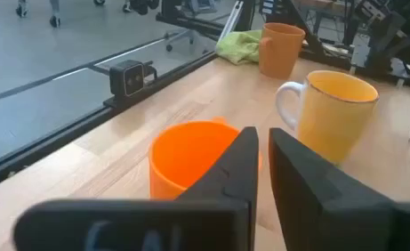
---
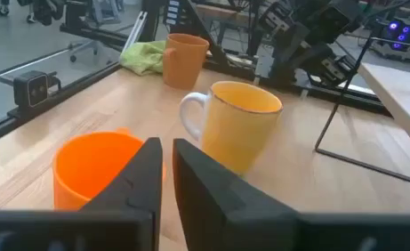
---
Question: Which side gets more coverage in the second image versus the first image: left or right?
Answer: right

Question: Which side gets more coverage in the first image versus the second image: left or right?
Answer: left

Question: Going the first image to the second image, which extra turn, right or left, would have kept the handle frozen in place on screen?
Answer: left

